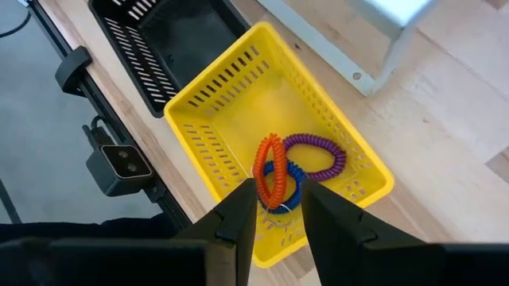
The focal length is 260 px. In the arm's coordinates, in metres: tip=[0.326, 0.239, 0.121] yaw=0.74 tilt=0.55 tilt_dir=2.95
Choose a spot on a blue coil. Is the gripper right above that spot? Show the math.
Blue coil: at (288, 187)
Where the gripper would land: (316, 174)
Offset right in the image ≈ -0.024 m
Offset up in the image ≈ -0.011 m
Image right, in the arm's axes = (cos(yaw), sin(yaw)) = (cos(0.74), sin(0.74)) = (0.738, 0.674)
Image up, in the arm's axes = (-sin(yaw), cos(yaw)) = (-0.674, 0.738)
Move = offset right × image right + offset up × image up = -0.024 × (0.738, 0.674) + (-0.011) × (-0.674, 0.738) = (-0.010, -0.024) m
Goal = tip + move = (0.326, 0.239) + (-0.010, -0.024) = (0.316, 0.215) m
Distance to move = √((-0.010)² + (-0.024)²) = 0.026 m
Lined up (within 0.02 m)? 0.026 ≥ 0.02, so no
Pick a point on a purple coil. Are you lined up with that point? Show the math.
Purple coil: at (318, 155)
Where the gripper would land: (316, 174)
Offset right in the image ≈ 0.003 m
Offset up in the image ≈ 0.018 m
Image right, in the arm's axes = (cos(yaw), sin(yaw)) = (cos(0.74), sin(0.74)) = (0.738, 0.674)
Image up, in the arm's axes = (-sin(yaw), cos(yaw)) = (-0.674, 0.738)
Move = offset right × image right + offset up × image up = 0.003 × (0.738, 0.674) + 0.018 × (-0.674, 0.738) = (-0.010, 0.015) m
Goal = tip + move = (0.326, 0.239) + (-0.010, 0.015) = (0.316, 0.254) m
Distance to move = √((-0.010)² + 0.015²) = 0.018 m
Lined up (within 0.02 m)? 0.018 < 0.02, so yes
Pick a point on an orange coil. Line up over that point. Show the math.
Orange coil: at (270, 170)
Where the gripper would land: (316, 174)
Offset right in the image ≈ -0.038 m
Offset up in the image ≈ 0.004 m
Image right, in the arm's axes = (cos(yaw), sin(yaw)) = (cos(0.74), sin(0.74)) = (0.738, 0.674)
Image up, in the arm's axes = (-sin(yaw), cos(yaw)) = (-0.674, 0.738)
Move = offset right × image right + offset up × image up = -0.038 × (0.738, 0.674) + 0.004 × (-0.674, 0.738) = (-0.031, -0.023) m
Goal = tip + move = (0.326, 0.239) + (-0.031, -0.023) = (0.295, 0.216) m
Distance to move = √((-0.031)² + (-0.023)²) = 0.039 m
Lined up to begin with (within 0.02 m)? 0.039 ≥ 0.02, so no
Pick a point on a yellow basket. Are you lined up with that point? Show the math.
Yellow basket: at (246, 107)
Where the gripper would land: (316, 174)
Offset right in the image ≈ -0.066 m
Offset up in the image ≈ 0.066 m
Image right, in the arm's axes = (cos(yaw), sin(yaw)) = (cos(0.74), sin(0.74)) = (0.738, 0.674)
Image up, in the arm's axes = (-sin(yaw), cos(yaw)) = (-0.674, 0.738)
Move = offset right × image right + offset up × image up = -0.066 × (0.738, 0.674) + 0.066 × (-0.674, 0.738) = (-0.093, 0.004) m
Goal = tip + move = (0.326, 0.239) + (-0.093, 0.004) = (0.233, 0.243) m
Distance to move = √((-0.093)² + 0.004²) = 0.093 m
Lined up (within 0.02 m)? 0.093 ≥ 0.02, so no
